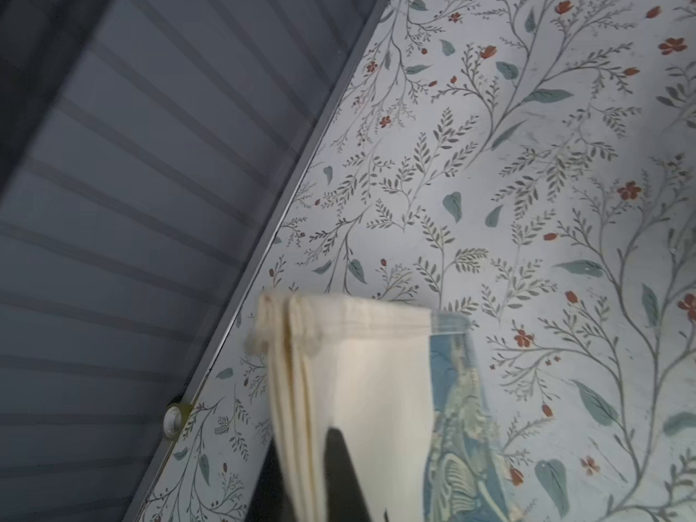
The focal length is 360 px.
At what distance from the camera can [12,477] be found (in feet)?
1.142

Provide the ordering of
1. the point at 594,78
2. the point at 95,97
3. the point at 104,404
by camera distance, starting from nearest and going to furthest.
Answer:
the point at 95,97 < the point at 594,78 < the point at 104,404

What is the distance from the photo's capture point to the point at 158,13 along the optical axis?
0.322 m

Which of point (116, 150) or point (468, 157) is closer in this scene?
point (116, 150)

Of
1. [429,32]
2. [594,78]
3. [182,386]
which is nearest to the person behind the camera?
[594,78]

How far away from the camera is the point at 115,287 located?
1.232 ft

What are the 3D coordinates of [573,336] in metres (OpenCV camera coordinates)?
(0.171, 0.053, 0.307)

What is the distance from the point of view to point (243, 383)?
433 mm

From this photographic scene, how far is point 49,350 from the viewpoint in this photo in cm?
34.2

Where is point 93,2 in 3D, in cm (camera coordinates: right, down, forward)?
(-22.0, -20.9, 28.0)

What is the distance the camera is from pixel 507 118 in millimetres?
381

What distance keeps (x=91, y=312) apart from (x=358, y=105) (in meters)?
0.394

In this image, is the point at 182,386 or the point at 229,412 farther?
the point at 182,386

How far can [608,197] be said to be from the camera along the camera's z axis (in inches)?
12.75

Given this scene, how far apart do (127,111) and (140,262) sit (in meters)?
0.153

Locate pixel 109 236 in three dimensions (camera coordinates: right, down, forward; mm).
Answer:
(-251, -24, 353)

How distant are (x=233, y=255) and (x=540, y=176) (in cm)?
36.8

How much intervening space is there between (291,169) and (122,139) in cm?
23.7

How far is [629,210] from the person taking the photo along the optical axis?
0.315 metres

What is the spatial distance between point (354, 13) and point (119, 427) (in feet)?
2.031

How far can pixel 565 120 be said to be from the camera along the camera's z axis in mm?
356

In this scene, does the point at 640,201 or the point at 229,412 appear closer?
the point at 640,201

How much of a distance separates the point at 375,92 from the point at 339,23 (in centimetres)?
12.8
